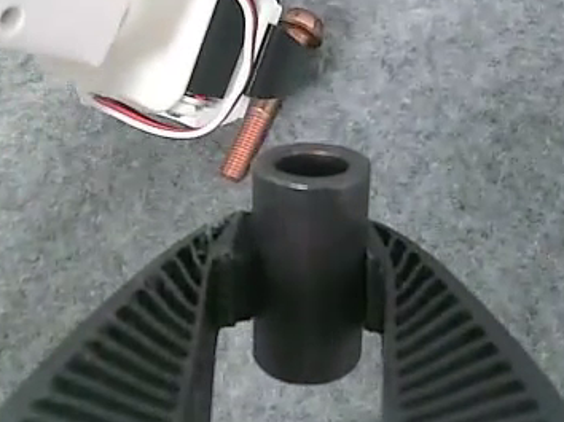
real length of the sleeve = 4 centimetres
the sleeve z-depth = 12 centimetres
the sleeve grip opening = 2 centimetres
